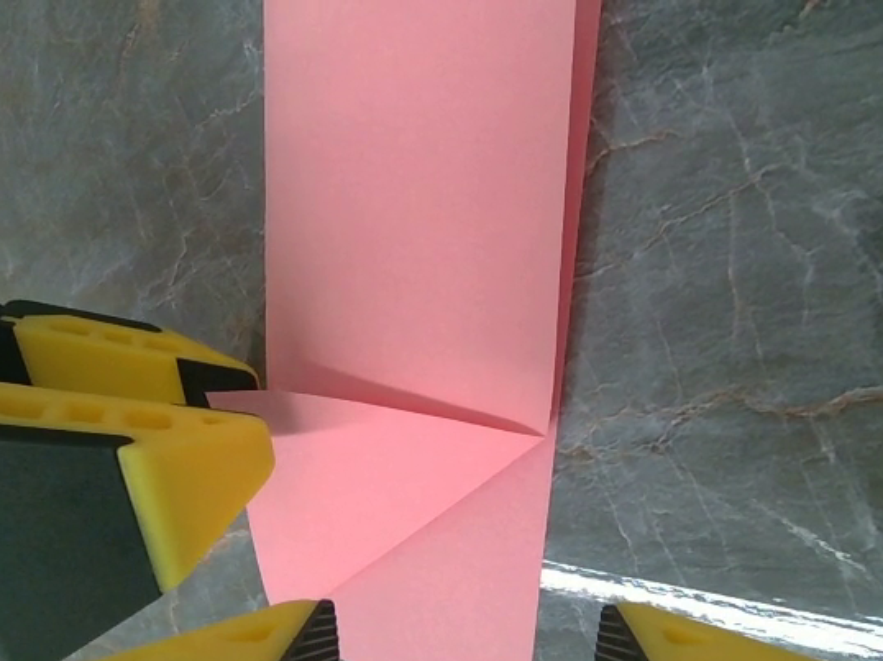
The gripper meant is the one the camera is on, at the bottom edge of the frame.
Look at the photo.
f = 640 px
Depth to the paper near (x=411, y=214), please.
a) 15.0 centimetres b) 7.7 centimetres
a
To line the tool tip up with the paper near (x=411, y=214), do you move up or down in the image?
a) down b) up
b
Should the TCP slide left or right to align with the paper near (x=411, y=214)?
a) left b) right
a
